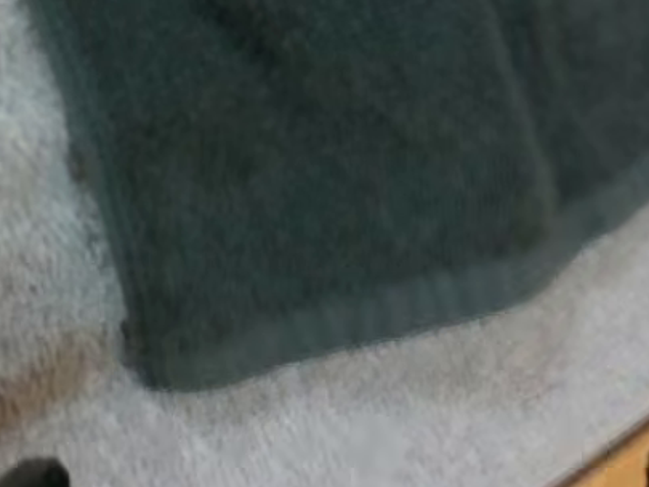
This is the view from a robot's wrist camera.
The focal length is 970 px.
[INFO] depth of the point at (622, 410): 12.4 in.
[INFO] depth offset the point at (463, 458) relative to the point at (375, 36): 1.9 in.
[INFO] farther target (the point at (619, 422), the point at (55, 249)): The point at (619, 422).
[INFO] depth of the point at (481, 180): 9.7 in.
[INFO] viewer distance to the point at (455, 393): 10.9 in.
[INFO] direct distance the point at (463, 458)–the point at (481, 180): 3.3 in.
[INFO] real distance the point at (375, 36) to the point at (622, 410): 6.1 in.
